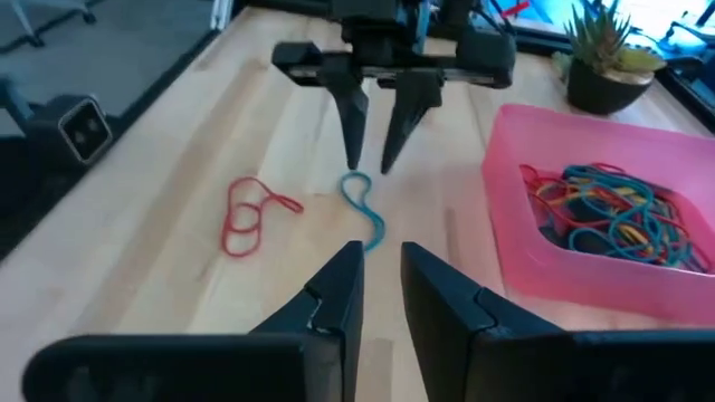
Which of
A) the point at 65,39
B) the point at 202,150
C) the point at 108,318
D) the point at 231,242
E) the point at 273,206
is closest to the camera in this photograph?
the point at 108,318

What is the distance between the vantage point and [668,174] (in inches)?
15.27

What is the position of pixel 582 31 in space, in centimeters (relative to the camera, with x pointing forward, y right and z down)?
(47.7, 30.0, -22.0)

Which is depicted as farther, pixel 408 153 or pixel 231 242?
pixel 408 153

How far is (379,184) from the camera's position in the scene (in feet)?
1.153

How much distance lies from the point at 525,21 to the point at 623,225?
1.609ft

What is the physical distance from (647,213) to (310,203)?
28.1 cm

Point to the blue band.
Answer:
(363, 208)

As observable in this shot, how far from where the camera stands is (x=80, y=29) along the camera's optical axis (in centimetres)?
202.8

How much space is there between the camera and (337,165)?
36.2 cm

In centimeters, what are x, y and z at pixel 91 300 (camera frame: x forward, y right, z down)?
(23.8, -17.5, 6.8)

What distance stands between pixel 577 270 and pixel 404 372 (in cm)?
13.5

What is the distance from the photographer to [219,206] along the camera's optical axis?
0.307 metres

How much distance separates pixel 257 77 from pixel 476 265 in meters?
0.346

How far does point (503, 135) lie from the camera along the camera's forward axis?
327 millimetres

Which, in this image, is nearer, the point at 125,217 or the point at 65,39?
the point at 125,217

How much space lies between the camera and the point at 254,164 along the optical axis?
13.69 inches

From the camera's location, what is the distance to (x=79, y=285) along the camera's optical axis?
0.244 m
